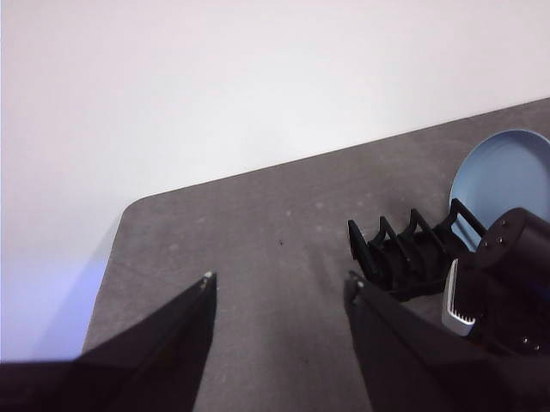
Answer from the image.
Query: Can the camera see the blue plate right now? Answer in JSON.
Result: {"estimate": true}
